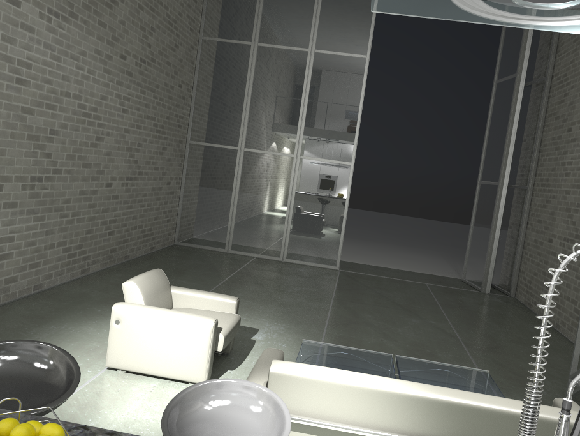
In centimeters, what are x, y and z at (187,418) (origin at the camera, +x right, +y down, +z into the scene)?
(-37, 73, 208)

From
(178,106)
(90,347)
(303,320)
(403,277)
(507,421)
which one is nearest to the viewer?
(507,421)

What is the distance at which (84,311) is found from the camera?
595 cm

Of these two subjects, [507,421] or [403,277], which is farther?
[403,277]

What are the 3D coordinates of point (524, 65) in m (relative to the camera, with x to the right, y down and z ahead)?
(4.18, -2.71, 10.00)

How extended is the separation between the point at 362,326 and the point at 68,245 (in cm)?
374

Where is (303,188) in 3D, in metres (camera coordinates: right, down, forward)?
(0.26, -0.55, 10.66)

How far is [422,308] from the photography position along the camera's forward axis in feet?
27.5

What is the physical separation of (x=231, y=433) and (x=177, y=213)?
363 inches

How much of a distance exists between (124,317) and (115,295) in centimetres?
245

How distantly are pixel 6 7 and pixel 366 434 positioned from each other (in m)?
4.81

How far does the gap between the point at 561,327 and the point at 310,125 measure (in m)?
5.42

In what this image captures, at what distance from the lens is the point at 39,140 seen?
237 inches

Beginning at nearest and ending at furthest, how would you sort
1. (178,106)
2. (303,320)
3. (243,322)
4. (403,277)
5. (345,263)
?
(243,322) → (303,320) → (178,106) → (403,277) → (345,263)

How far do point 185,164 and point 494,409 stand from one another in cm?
877

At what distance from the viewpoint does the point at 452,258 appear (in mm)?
15037

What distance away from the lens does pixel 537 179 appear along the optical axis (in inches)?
393

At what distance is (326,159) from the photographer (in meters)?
10.6

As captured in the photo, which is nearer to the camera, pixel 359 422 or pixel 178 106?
pixel 359 422

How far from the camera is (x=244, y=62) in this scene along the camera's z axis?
34.9 ft

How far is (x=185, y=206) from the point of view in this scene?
10978mm

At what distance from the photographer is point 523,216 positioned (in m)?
10.2

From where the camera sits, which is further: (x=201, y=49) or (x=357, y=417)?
(x=201, y=49)
